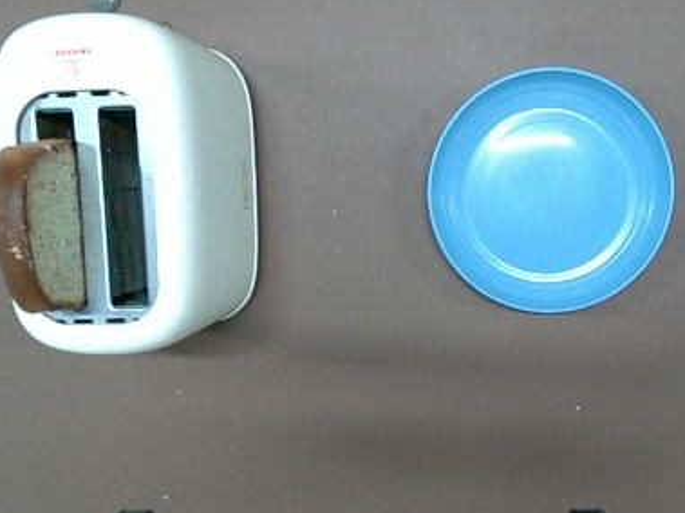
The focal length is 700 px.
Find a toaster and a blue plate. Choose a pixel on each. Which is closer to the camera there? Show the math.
Toaster: at (152, 103), depth ~ 43.9 cm
Blue plate: at (550, 181), depth ~ 57.9 cm
Depths: 43.9 < 57.9
Closer: toaster
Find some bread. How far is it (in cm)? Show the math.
Location: (35, 208)
Edge pixels: (30, 142), (43, 310)
Span in pixels = sqrt((43 - 30)**2 + (310 - 142)**2) = 169 px
Physical span ~ 9.8 cm
Depth = focal length * physical span / span in pixels = 700 * 9.8 / 169 = 40.6 cm
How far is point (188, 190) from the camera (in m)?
0.45
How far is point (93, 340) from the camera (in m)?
0.46
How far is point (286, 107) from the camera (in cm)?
59.2
